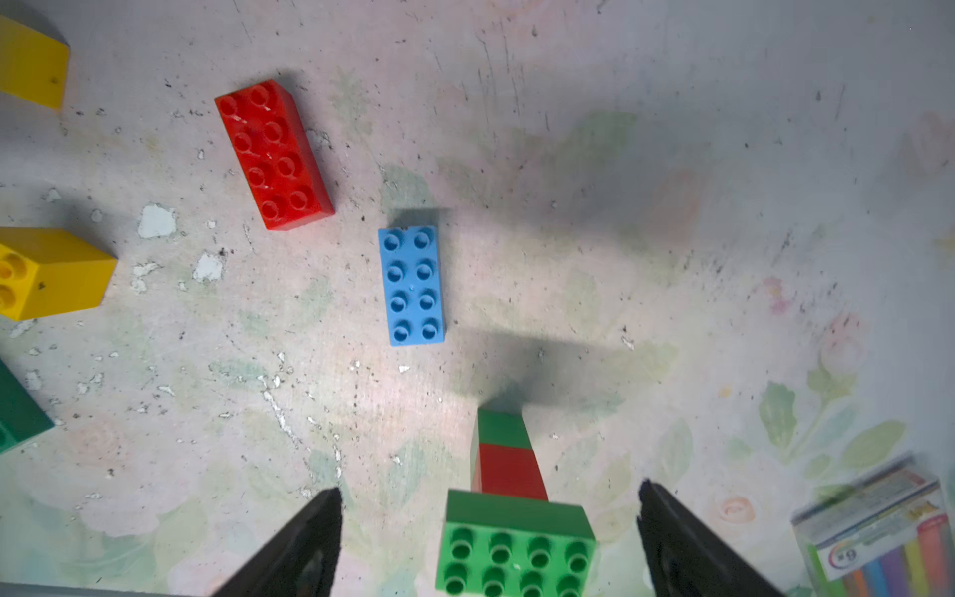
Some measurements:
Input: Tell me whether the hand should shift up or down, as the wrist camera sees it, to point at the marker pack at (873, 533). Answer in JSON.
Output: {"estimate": "down"}
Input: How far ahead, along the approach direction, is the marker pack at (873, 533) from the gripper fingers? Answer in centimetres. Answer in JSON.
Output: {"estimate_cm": 9.4}
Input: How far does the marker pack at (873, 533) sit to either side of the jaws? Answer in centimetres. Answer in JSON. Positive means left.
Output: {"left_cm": -29.2}
